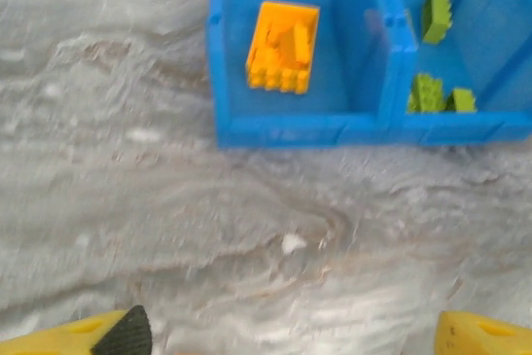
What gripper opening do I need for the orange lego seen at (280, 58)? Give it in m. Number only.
0.066
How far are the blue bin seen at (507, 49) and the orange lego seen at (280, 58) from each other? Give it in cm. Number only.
23.2
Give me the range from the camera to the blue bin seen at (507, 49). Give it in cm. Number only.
38.3
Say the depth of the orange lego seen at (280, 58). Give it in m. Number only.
0.409
